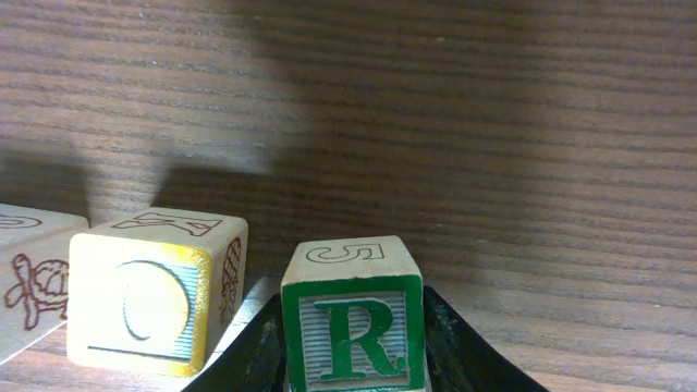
Q: the move, not forward, that aims the claw at the green-faced cube?
A: 0cm right, 2cm up
B: 0cm right, 2cm down
A: A
